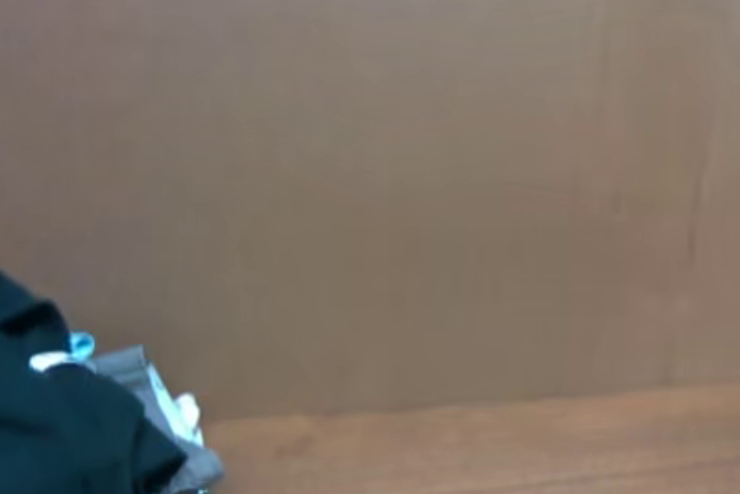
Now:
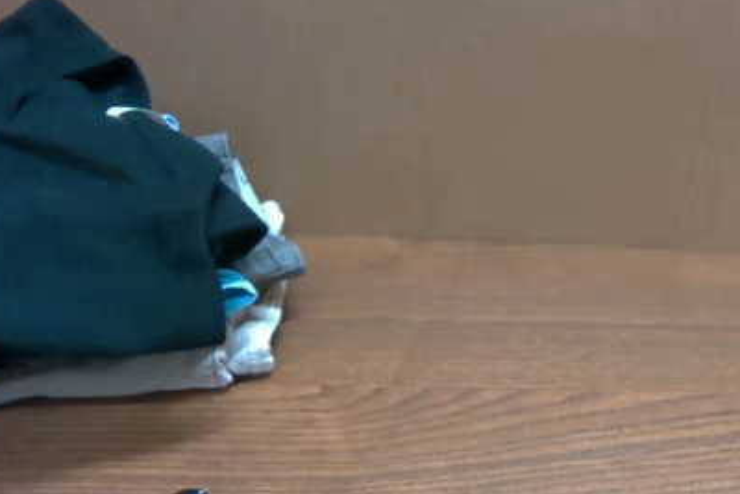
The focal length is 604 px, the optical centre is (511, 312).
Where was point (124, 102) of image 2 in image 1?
[45, 345]
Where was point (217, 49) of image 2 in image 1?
[129, 269]
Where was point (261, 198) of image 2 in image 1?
[176, 396]
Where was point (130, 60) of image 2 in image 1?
[51, 303]
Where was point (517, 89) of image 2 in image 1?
[407, 281]
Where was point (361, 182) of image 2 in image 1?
[271, 370]
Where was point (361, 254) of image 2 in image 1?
[274, 438]
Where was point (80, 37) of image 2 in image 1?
[1, 290]
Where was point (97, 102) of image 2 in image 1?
[17, 349]
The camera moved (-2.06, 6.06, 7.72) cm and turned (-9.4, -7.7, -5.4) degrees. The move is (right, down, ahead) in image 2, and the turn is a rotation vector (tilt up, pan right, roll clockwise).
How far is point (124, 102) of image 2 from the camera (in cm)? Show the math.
Same point in image 1: (45, 345)
Lens distortion: small
With the camera's turn undone = (45, 345) rotated by (9.4, 7.7, 5.4) degrees = (163, 210)
Shift in y = 210 − 102 = 108 px
Pixels from centre = 210 − 312 = -102 px
Depth = (focal length × move down − pixels from centre × move ahead) / shift = (604 × 6.06 − (-102) × 7.72) / 108 = (3660.24 − (-787.44)) / 108 = 4447.68 / 108 = 41.2 cm
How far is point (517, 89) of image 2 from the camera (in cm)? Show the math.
Same point in image 1: (407, 281)
Lens distortion: small
With the camera's turn undone = (407, 281) rotated by (9.4, 7.7, 5.4) degrees = (496, 175)
Shift in y = 175 − 89 = 86 px
Pixels from centre = 175 − 312 = -137 px
Depth = (focal length × move down − pixels from centre × move ahead) / shift = (604 × 6.06 − (-137) × 7.72) / 86 = (3660.24 − (-1057.64)) / 86 = 4717.88 / 86 = 54.9 cm
